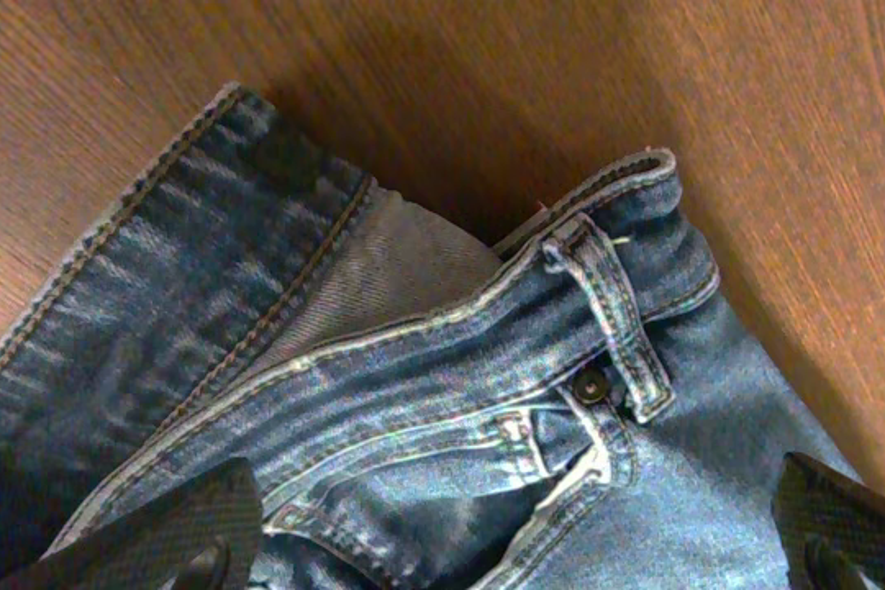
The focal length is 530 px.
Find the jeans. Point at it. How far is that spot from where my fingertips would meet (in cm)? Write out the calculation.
Where the fingertips would meet: pixel (516, 485), depth ≈ 9.5 cm
Jeans: pixel (513, 418), depth ≈ 14.3 cm
Forward = object depth − fingertip depth = 14.3 − 9.5 = 4.8 cm
Right of the fingertips ≈ -0.1 cm
Down from the fingertips ≈ -0.1 cm
Straight-line distance = √(forward² + right² + down²) = √(4.8² + (-0.1)² + (-0.1)²) = 4.8 cm
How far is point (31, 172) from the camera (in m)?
0.14
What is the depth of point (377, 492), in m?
0.16
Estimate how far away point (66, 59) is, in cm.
12.8
